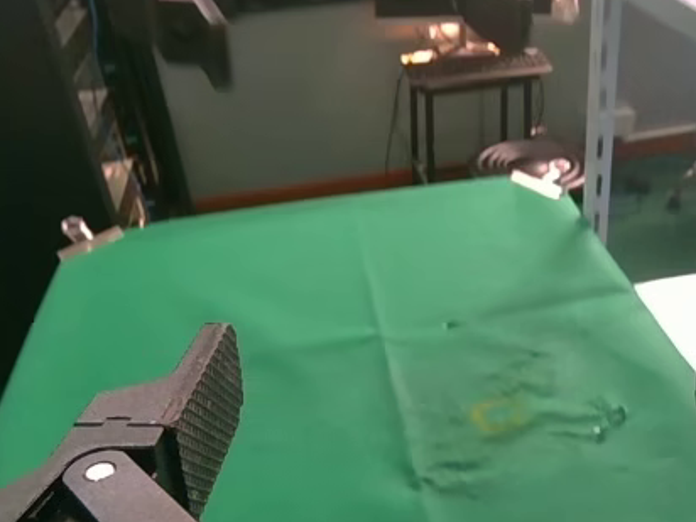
Which lies at the greater depth: the spot at pixel (389, 68) or the spot at pixel (636, 157)?
a) the spot at pixel (636, 157)
b) the spot at pixel (389, 68)
-> a
For this photo, is the spot at pixel (629, 374) or the spot at pixel (276, 41) closer to the camera?
a) the spot at pixel (276, 41)
b) the spot at pixel (629, 374)
-> b
Is the spot at pixel (233, 171) more remote from the camera than the spot at pixel (154, 75)?
a) No
b) Yes
-> b
How much distance lies between the spot at pixel (389, 68) and the spot at pixel (636, 157), point to point?
a) 1.12 m
b) 1.60 m
-> a
From the spot at pixel (276, 41), how far is the spot at pixel (233, 171)?
a) 0.26 m
b) 0.08 m
c) 0.47 m
d) 0.14 m
-> c
Camera-to-spot at pixel (262, 66) range?
a) 3.48 m
b) 2.47 m
-> b
how far away is the spot at pixel (629, 374) from the spot at pixel (262, 66)
a) 0.80 m
b) 2.09 m
c) 1.29 m
-> b
